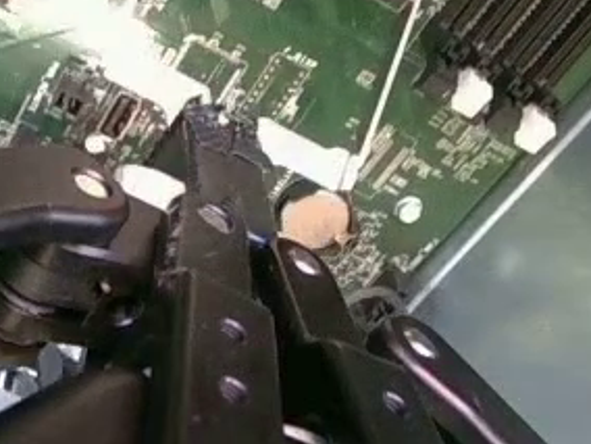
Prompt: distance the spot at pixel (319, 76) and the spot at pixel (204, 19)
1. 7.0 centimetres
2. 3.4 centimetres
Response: 2

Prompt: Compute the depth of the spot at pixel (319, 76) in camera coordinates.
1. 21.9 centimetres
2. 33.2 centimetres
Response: 1

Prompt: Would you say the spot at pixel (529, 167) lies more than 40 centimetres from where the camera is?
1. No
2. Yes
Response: 1

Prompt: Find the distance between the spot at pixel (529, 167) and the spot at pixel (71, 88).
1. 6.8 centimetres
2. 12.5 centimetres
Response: 2

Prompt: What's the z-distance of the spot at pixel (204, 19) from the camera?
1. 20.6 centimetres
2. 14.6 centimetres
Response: 1

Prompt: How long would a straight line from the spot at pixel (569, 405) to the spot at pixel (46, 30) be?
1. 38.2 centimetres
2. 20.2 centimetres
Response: 2

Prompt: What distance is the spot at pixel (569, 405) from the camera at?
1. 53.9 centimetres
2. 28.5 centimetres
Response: 2

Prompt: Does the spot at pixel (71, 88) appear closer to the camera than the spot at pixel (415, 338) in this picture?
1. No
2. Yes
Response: 1

